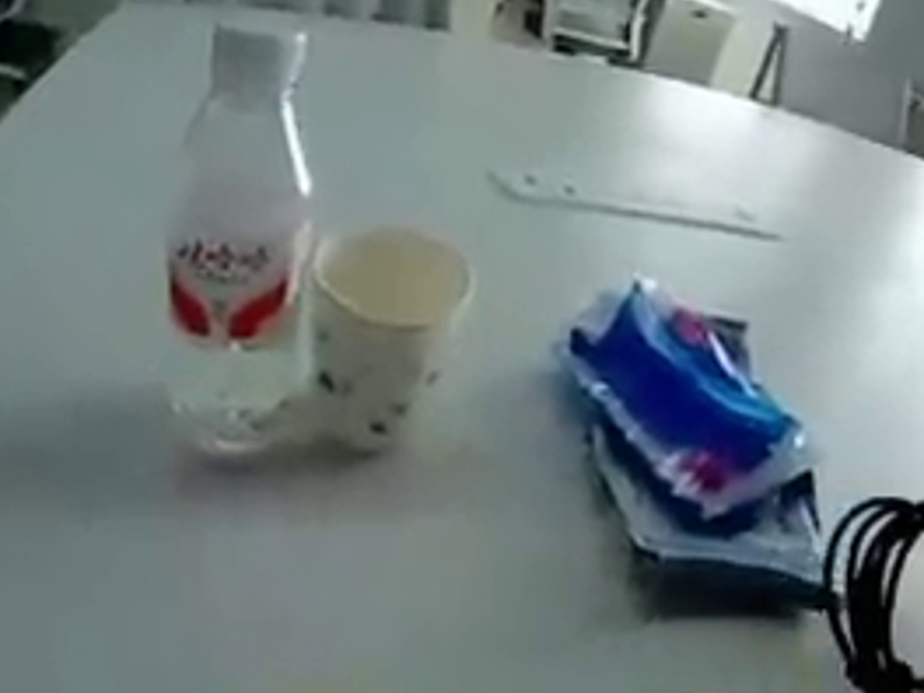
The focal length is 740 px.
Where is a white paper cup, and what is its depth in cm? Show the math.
Position in the image: (393, 288)
Endpoints: (392, 229), (392, 446)
Span in the image = 446 − 229 = 217 px
Physical span ≈ 9.6 cm
Distance = focal length × physical span / span in the image = 740 × 9.6 / 217 = 32.7 cm
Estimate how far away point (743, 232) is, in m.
0.68
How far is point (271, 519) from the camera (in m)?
0.28
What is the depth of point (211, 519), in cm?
26.8
